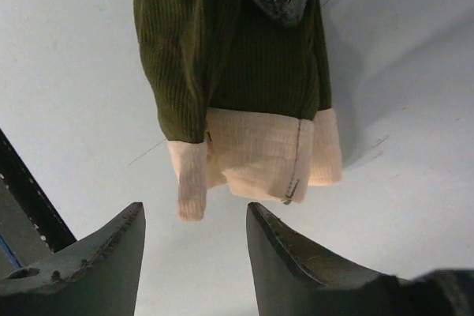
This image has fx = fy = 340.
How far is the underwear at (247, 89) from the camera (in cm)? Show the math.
Real span: about 8.1 cm
Opposite edges: (155, 100), (330, 80)
Span in pixels = sqrt((330 - 155)^2 + (100 - 80)^2) = 176 px
Depth = focal length * real span / span in pixels = 340 * 8.1 / 176 = 15.6 cm
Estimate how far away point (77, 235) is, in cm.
28.3
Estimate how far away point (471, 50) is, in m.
0.136
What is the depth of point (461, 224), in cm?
15.7
